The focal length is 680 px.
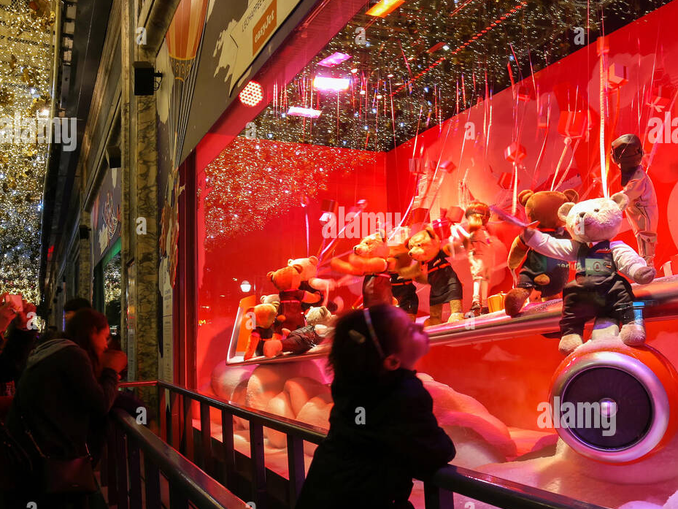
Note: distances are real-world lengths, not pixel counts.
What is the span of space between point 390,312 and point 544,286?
2057 millimetres

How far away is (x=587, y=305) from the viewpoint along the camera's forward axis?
93.9 inches

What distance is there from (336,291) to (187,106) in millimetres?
1878

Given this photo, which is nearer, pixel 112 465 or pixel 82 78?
pixel 112 465

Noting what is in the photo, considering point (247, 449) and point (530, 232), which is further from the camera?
point (247, 449)

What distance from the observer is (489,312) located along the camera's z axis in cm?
363

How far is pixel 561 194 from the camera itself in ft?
9.93

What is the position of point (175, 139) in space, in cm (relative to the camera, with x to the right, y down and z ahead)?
(-142, -99, 595)

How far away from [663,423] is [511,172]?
3621 millimetres

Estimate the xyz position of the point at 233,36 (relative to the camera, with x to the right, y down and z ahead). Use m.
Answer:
(-0.63, -1.31, 4.13)

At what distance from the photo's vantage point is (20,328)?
3.70 metres

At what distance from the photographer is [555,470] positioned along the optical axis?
2.42m

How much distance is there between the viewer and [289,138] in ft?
22.8

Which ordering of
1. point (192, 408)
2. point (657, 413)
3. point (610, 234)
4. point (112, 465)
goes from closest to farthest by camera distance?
1. point (657, 413)
2. point (610, 234)
3. point (112, 465)
4. point (192, 408)

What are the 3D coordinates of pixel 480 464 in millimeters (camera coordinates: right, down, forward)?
(647, 956, 3065)

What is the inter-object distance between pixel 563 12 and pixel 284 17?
226 centimetres

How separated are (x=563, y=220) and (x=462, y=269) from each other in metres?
2.68

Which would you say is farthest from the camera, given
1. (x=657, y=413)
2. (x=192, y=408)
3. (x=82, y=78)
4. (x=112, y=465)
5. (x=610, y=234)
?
(x=82, y=78)

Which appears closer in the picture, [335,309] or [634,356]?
[634,356]

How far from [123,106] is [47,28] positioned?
1841mm

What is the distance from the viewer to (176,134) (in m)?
5.91

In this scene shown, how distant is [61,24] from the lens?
969 centimetres

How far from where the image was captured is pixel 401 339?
1.43 metres
